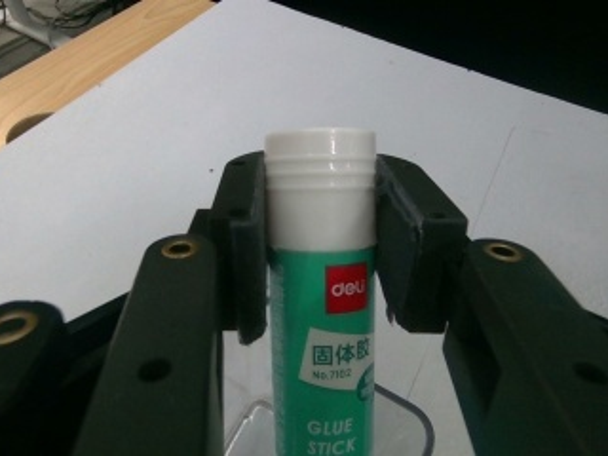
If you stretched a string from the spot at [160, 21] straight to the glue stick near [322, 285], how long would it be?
About 431mm
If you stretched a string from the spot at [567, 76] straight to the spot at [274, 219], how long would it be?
About 693mm
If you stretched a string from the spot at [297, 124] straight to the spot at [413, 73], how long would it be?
About 127mm
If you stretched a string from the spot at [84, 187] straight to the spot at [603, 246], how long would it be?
About 329mm
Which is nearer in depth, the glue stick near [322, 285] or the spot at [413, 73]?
The glue stick near [322, 285]
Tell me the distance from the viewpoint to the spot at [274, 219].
About 98mm
